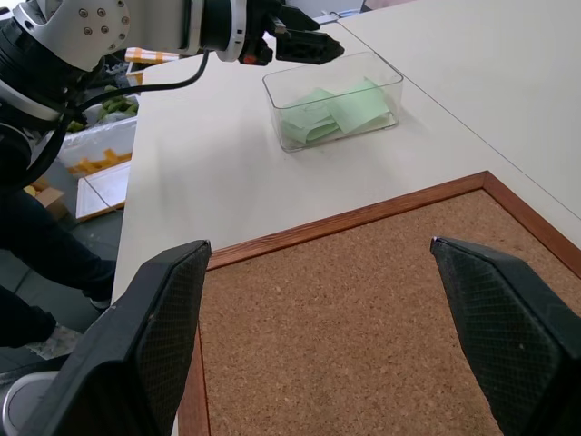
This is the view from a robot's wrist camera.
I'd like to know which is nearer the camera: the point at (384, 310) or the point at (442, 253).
The point at (442, 253)
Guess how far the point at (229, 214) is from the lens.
335 mm
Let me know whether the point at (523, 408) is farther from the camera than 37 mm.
Yep
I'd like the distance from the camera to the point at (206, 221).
333 mm
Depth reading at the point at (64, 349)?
1104 mm
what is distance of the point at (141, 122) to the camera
491 mm
